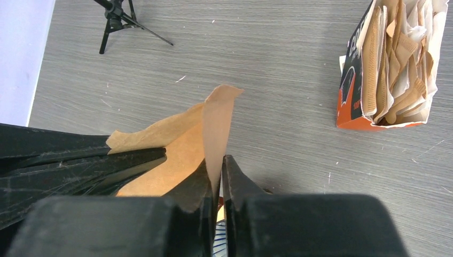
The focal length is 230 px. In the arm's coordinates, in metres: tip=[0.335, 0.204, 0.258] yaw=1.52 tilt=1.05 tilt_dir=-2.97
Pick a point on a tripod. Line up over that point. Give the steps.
Tripod: pixel (115, 14)
Going straight down, the gripper lands at: (274, 160)
Gap right in the picture ≈ -0.272 m
Gap up in the picture ≈ 0.272 m
Picture right, in the arm's axes = (cos(yaw), sin(yaw)) = (cos(1.52), sin(1.52)) = (0.051, 0.999)
Picture up, in the arm's axes = (-sin(yaw), cos(yaw)) = (-0.999, 0.051)
Move = gap right * picture right + gap up * picture up = -0.272 * (0.051, 0.999) + 0.272 * (-0.999, 0.051) = (-0.286, -0.258) m
Goal = tip + move = (0.335, 0.204) + (-0.286, -0.258) = (0.049, -0.054) m
Length of the move = sqrt((-0.286)^2 + (-0.258)^2) = 0.385 m
Already lined up (within 0.02 m)? 0.385 >= 0.02, so no
